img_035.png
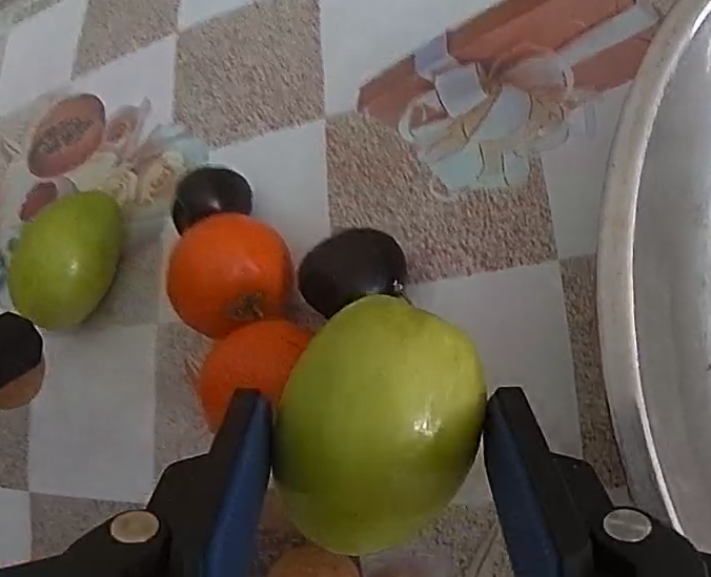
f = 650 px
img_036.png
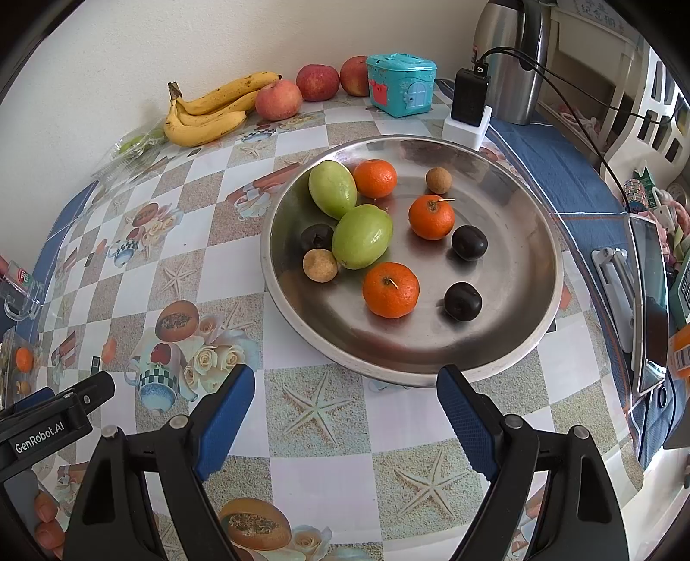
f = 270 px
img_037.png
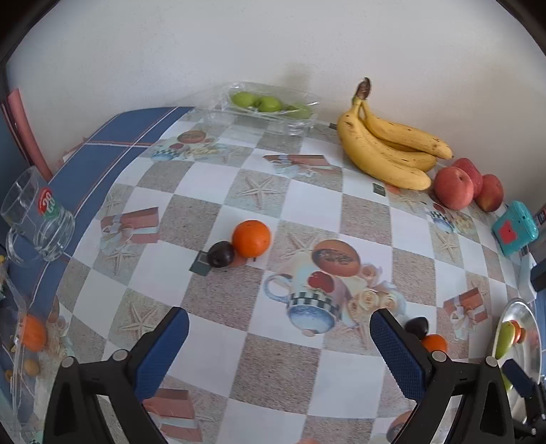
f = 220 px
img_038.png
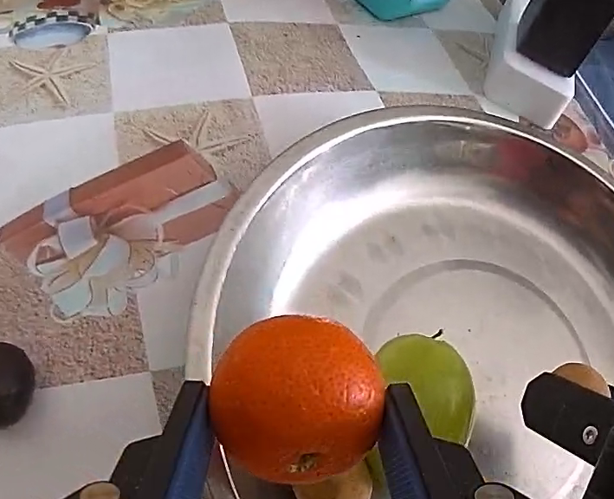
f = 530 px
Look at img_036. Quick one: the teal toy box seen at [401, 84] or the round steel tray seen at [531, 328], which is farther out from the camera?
The teal toy box sits farther back.
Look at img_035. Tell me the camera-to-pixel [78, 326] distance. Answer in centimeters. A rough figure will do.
23 cm, roughly.
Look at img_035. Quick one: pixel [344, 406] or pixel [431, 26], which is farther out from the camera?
Pixel [431, 26].
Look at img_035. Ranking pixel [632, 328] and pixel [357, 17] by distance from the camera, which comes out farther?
It's pixel [357, 17].
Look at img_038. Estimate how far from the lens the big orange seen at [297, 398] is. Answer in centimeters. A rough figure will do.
Around 10 cm.
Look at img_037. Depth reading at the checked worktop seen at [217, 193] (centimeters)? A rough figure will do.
Roughly 25 cm.
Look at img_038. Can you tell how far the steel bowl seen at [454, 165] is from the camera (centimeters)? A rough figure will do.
24 cm.
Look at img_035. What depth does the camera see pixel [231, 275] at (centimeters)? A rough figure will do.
Estimated at 17 cm.
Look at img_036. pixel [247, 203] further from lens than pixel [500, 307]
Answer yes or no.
Yes
